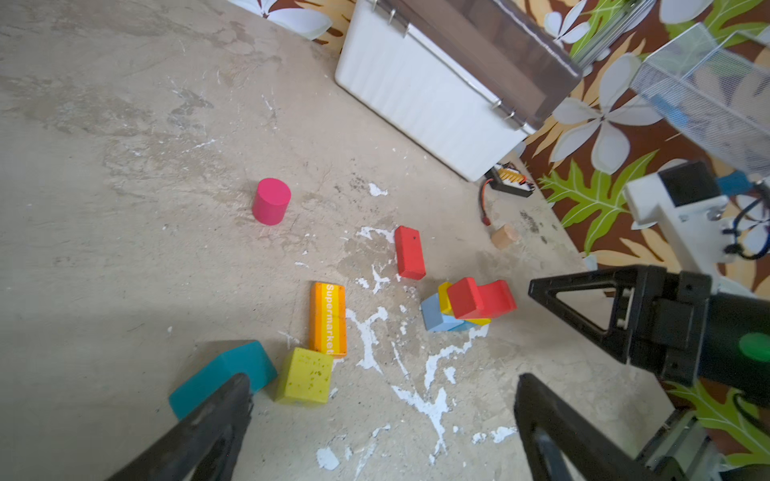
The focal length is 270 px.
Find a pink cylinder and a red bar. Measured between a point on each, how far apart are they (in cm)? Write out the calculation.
Pink cylinder: pixel (274, 194), depth ≈ 24.4 cm
Red bar: pixel (407, 236), depth ≈ 33.2 cm
Gap in the image plane ≈ 13.3 cm
Depth gap = 33.2 - 24.4 = 8.8 cm
Distance = sqrt(gap in the image plane^2 + depth gap^2) = sqrt(13.3^2 + 8.8^2) = 15.9 cm
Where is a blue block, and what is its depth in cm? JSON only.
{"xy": [247, 359], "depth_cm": 18.0}
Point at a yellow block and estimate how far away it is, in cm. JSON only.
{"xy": [306, 371], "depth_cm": 18.5}
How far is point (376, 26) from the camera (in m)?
0.378
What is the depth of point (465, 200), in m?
0.483
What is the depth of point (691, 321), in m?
0.162
